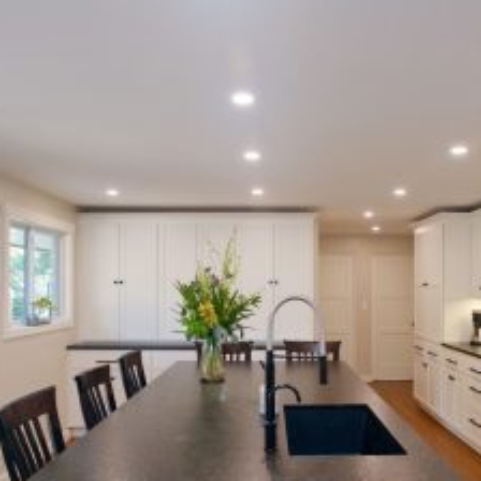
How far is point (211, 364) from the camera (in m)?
2.80
